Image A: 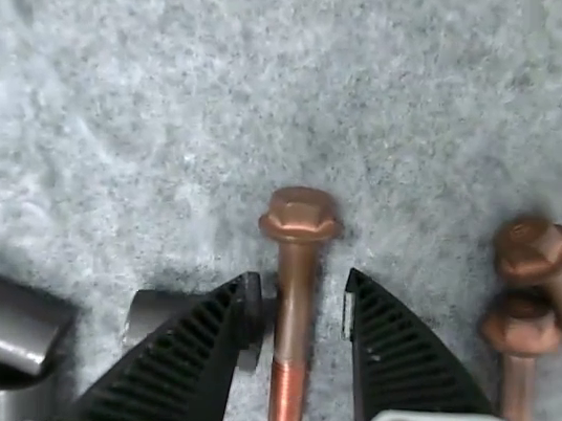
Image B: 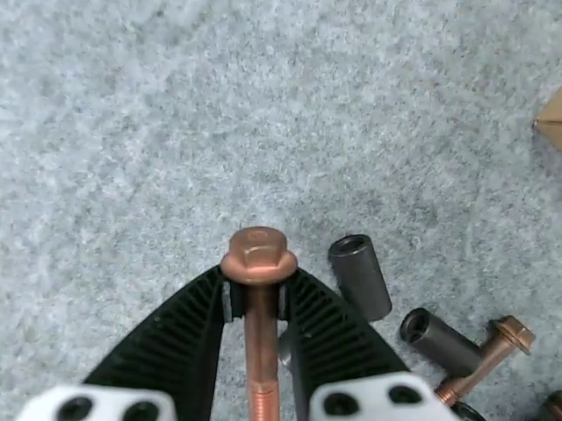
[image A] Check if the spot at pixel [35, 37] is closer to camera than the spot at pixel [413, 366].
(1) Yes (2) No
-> (2) No
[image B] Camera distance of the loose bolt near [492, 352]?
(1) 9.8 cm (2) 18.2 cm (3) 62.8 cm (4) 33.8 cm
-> (2) 18.2 cm
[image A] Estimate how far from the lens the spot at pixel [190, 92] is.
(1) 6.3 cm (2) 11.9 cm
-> (2) 11.9 cm
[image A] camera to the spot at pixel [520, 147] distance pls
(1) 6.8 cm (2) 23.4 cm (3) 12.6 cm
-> (3) 12.6 cm
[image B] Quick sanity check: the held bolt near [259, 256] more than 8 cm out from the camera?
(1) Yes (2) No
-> (1) Yes
